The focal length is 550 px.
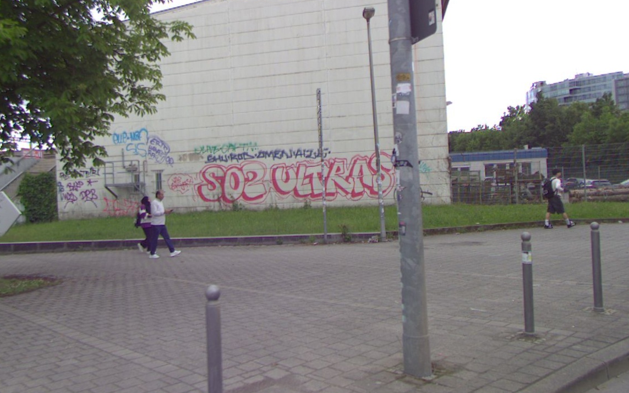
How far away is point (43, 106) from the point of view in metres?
8.54

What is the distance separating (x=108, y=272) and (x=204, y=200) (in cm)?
1345

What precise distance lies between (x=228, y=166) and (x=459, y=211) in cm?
1051

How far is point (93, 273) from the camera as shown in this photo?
11.1 metres

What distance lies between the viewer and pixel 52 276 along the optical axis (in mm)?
11150

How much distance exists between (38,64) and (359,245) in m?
8.60

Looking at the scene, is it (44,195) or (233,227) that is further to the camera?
(44,195)

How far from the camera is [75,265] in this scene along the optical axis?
12796 millimetres

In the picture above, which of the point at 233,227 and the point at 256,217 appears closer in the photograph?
the point at 233,227

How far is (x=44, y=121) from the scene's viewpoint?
934 centimetres

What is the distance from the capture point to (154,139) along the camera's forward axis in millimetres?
24804

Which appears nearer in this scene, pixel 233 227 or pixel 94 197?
pixel 233 227

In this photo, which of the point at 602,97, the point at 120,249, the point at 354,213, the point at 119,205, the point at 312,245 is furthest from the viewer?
the point at 602,97

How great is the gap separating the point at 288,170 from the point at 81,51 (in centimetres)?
1486

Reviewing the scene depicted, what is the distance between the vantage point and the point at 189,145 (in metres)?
24.6

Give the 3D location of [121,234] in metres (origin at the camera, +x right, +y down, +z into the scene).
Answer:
(-6.36, 1.21, 17.46)

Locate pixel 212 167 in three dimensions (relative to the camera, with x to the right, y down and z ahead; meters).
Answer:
(-4.68, -1.25, 24.51)

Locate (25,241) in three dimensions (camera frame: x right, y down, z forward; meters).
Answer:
(-9.78, 1.47, 17.51)

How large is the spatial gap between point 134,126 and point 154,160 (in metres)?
1.86

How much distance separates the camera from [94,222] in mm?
21371

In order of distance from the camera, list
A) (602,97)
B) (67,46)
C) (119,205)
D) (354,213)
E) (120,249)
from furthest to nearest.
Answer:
(602,97) → (119,205) → (354,213) → (120,249) → (67,46)

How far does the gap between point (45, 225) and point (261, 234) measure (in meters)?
11.3

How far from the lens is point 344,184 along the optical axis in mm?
23738
